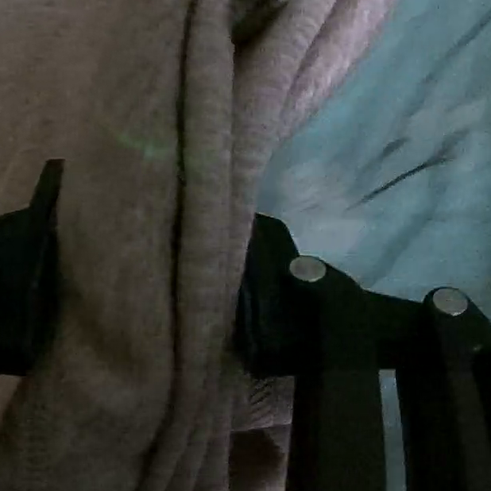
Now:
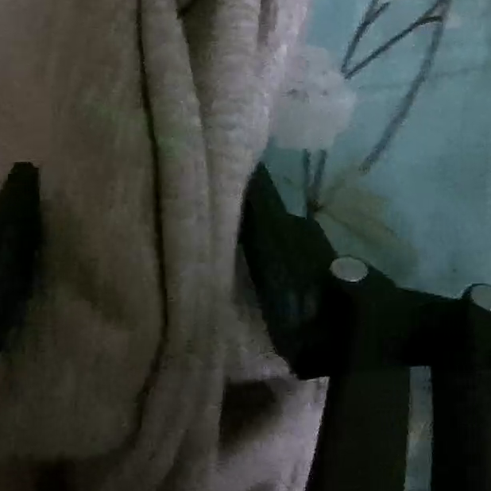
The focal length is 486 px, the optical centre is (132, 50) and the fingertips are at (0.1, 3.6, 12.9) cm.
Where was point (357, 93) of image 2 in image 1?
[367, 220]
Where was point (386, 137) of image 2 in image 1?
[385, 264]
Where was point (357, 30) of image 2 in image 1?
[375, 161]
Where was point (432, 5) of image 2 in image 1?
[443, 147]
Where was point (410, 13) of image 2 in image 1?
[421, 153]
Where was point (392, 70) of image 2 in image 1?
[399, 204]
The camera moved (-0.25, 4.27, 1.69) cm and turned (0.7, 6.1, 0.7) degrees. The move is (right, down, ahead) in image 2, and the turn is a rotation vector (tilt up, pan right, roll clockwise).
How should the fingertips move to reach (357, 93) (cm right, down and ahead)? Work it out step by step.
Same point in image 1: (367, 220)
Lens distortion: too large to triangulate
Estimated depth ≈ 12.3 cm
Right of the camera ≈ 6.2 cm
Down from the camera ≈ 1.2 cm
Offset = (right, down, depth) − fingertips = (6.2, 1.2, 12.3) − (0.1, 3.6, 12.9) = (6.1, -2.4, -0.6) cm
Between the fingers? no
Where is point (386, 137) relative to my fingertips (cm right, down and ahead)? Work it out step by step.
Same point in image 1: (385, 264)
Lens distortion: too large to triangulate
Estimated depth ≈ 11.4 cm
Right of the camera ≈ 6.7 cm
Down from the camera ≈ 2.3 cm
Offset = (right, down, depth) − fingertips = (6.7, 2.3, 11.4) − (0.1, 3.6, 12.9) = (6.6, -1.3, -1.5) cm
Between the fingers? no
